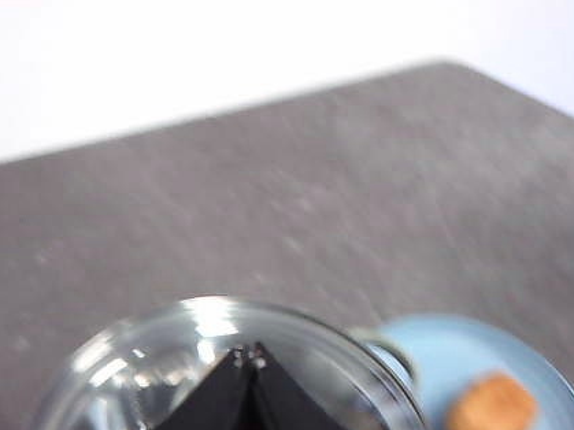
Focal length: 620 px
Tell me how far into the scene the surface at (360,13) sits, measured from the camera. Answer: 106.8 centimetres
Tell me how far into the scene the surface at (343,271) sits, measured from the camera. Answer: 68.9 centimetres
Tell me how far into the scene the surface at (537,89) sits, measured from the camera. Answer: 153.7 centimetres
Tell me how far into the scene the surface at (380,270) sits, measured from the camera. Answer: 69.7 centimetres
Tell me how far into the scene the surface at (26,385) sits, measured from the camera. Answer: 52.7 centimetres
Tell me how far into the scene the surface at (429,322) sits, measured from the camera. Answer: 62.0 centimetres
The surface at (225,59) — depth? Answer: 95.1 centimetres
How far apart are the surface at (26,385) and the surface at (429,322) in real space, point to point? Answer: 38.1 centimetres
